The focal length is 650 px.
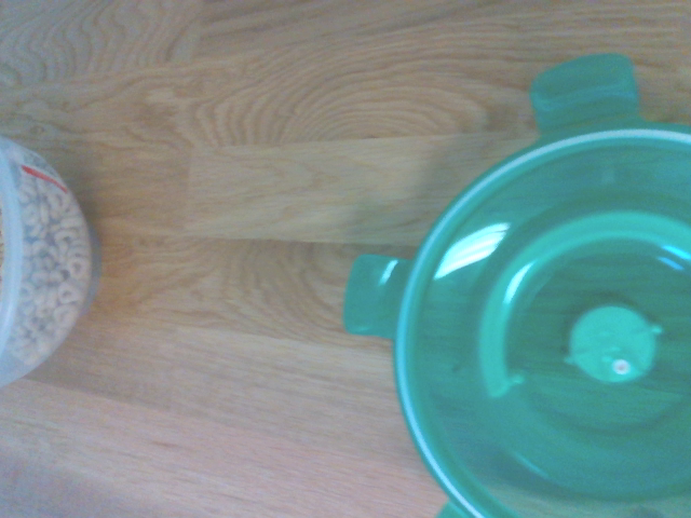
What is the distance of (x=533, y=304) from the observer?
26.4 cm

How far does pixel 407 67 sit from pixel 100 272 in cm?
23.1

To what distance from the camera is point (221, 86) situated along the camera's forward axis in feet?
1.169

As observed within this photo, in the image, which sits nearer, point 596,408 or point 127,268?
point 596,408

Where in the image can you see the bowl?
(39, 275)

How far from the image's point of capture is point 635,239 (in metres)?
0.245

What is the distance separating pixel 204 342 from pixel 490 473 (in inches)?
6.69

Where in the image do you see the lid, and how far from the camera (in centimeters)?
(561, 334), 25.9 centimeters

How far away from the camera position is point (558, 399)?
0.853ft

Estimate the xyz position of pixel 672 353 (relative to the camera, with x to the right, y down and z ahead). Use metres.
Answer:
(0.118, 0.037, 0.240)

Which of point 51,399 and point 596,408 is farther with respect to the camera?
point 51,399

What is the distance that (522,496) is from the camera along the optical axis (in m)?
0.263

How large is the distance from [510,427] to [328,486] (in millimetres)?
100

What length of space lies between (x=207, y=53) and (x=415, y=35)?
127 mm

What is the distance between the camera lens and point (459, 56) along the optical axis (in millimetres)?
283

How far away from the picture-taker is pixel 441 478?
25.6 cm

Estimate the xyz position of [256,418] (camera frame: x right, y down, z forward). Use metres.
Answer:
(-0.047, 0.086, 0.342)

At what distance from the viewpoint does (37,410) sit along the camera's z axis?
438mm
